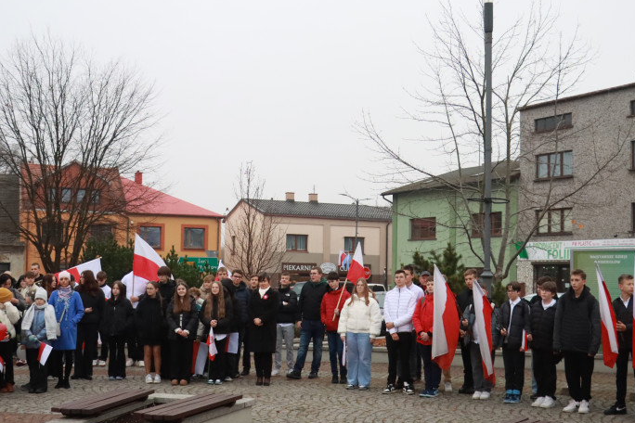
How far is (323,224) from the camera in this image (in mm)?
76658

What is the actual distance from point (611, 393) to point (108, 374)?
850cm

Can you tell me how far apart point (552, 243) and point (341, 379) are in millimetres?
32861

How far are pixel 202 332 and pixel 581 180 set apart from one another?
33.3m

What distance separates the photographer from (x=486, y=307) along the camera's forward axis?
42.9 ft

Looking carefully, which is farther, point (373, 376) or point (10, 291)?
point (373, 376)

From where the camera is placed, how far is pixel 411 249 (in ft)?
179

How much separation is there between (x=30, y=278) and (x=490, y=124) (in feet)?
29.6

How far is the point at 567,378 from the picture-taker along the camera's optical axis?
11.4 metres

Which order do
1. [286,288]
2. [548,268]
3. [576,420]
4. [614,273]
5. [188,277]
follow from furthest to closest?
[548,268], [188,277], [614,273], [286,288], [576,420]

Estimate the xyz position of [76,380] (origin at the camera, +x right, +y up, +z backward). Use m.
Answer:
(-4.17, -2.93, -14.40)

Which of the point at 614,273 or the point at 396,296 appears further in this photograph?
the point at 614,273

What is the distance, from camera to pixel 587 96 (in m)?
44.9

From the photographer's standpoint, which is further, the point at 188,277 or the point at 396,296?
the point at 188,277

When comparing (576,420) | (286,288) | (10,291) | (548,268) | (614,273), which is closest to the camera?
(576,420)

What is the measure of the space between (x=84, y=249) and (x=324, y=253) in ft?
142

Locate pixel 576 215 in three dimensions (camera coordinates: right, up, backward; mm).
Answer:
(13367, -230, -44815)

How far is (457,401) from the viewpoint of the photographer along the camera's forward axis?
40.4 ft

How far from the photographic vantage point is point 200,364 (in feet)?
48.0

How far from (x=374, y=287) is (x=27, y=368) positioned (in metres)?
34.9

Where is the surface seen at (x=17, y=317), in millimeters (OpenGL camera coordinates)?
(-4623, -1636, -12778)

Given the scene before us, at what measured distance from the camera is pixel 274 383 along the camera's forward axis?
14211 millimetres

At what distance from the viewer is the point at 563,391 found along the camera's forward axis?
44.0ft
